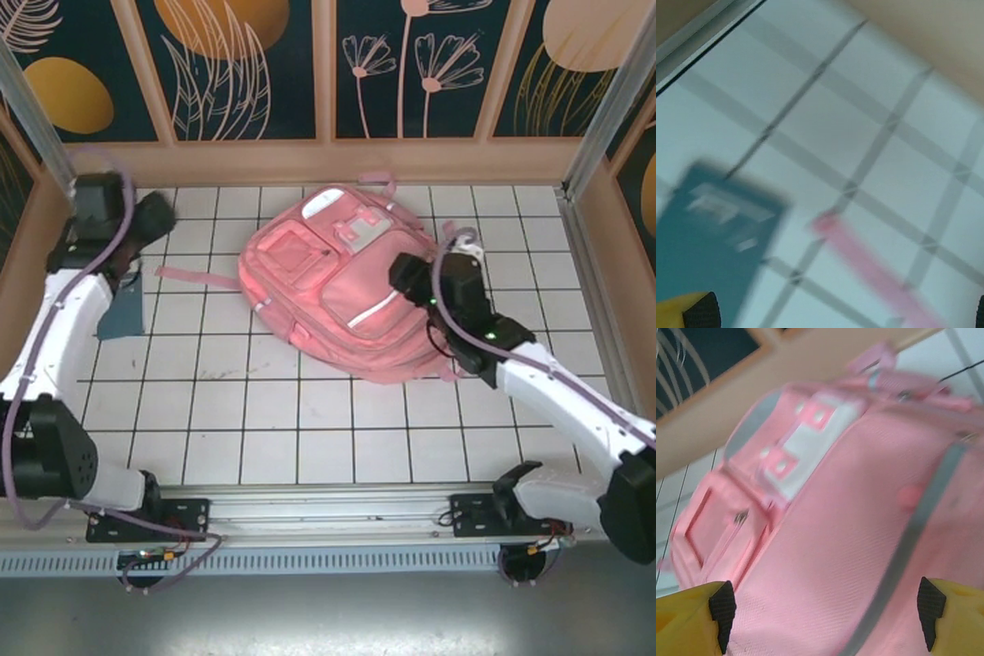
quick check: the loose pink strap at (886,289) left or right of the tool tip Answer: right
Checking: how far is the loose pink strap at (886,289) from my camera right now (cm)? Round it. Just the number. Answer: 30
